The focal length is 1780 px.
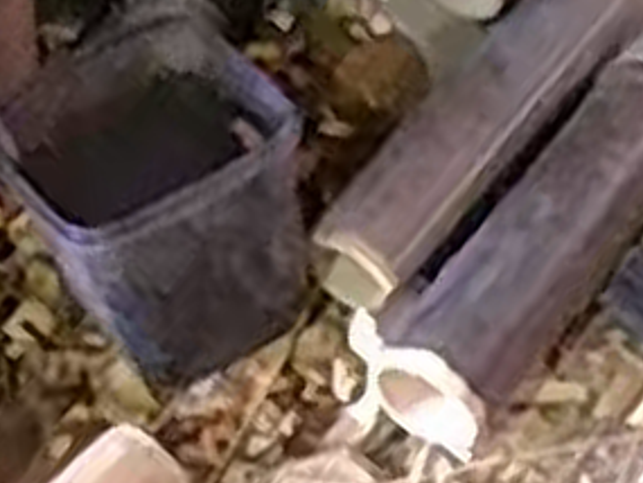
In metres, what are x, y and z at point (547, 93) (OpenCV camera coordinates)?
(0.109, -0.071, 0.858)

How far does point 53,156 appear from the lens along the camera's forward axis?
2.541 feet

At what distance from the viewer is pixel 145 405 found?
81.0cm

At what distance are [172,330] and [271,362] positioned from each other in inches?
2.32

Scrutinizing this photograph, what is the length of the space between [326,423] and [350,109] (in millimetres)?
191

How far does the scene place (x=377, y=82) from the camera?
94.1cm

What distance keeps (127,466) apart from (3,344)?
0.13 metres

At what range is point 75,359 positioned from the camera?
0.84m

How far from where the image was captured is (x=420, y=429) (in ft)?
2.48

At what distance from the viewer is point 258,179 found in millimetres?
748

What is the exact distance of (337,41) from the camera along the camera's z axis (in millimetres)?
941

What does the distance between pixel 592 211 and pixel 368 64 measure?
20.1 cm

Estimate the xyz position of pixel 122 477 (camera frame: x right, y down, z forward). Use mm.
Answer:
(-82, 97, 745)

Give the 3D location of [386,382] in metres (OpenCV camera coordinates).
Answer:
(0.028, 0.059, 0.755)

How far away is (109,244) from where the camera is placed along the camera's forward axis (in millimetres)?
733

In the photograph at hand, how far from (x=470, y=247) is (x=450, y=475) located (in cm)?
9.9

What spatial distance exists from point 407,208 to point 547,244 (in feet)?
0.24

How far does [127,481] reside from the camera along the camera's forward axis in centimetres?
74.5
